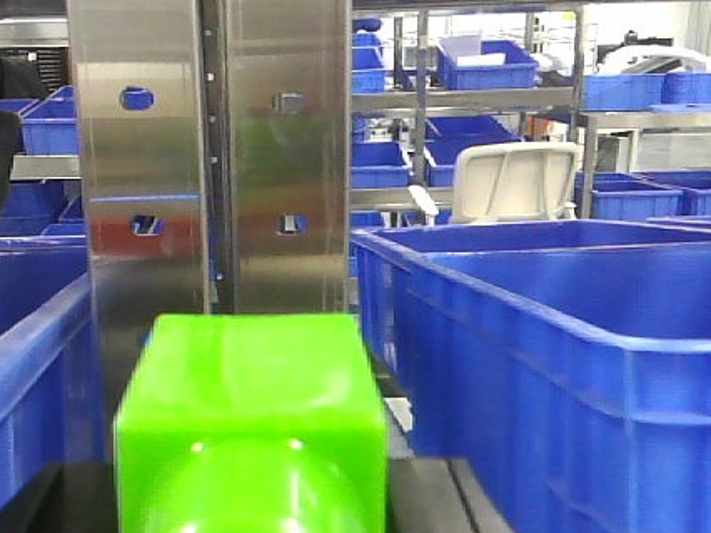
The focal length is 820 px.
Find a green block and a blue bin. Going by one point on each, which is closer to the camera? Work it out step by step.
Green block: pixel (244, 416), depth ≈ 9.0 cm
Blue bin: pixel (591, 403), depth ≈ 33.5 cm
Depths: 9.0 < 33.5
Answer: green block
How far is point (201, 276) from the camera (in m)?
0.324
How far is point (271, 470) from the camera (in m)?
0.087
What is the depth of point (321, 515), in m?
0.085
